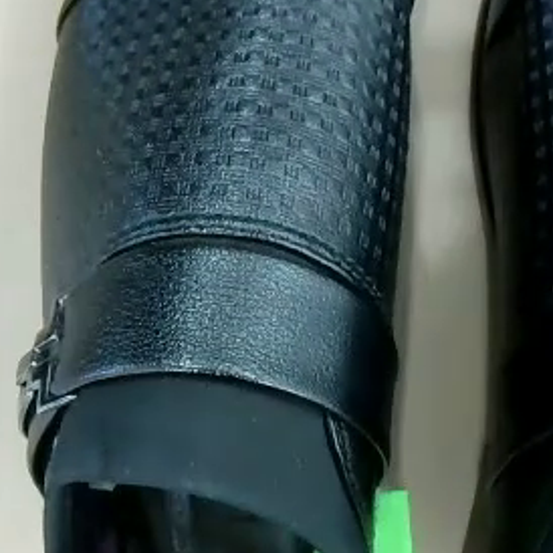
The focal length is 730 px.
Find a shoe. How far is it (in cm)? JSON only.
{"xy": [208, 372], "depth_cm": 10.9}
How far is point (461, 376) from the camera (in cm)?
21.0
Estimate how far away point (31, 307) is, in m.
0.195
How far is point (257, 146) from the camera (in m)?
0.127
